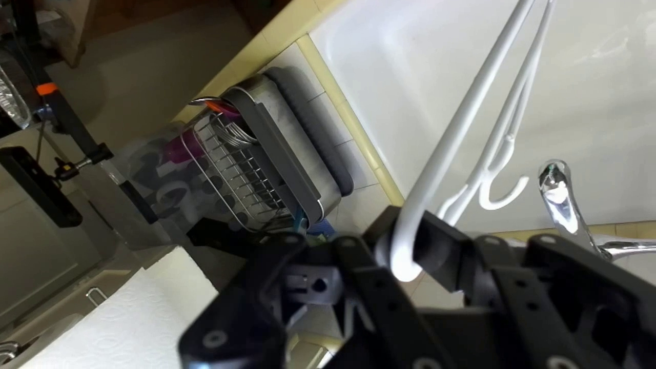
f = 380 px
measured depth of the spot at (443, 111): 32 inches.
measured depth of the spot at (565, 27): 24 inches.
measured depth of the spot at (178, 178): 43 inches.
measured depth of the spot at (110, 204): 46 inches.
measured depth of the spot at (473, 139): 31 inches.
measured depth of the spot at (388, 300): 4 inches.
